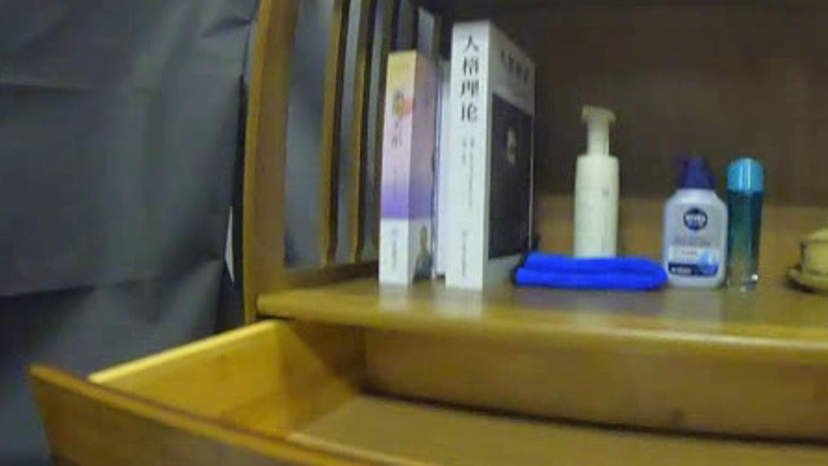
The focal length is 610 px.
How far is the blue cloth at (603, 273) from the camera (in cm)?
54.5
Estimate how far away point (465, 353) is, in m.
0.514
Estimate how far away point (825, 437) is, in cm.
43.0
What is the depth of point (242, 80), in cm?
95.8
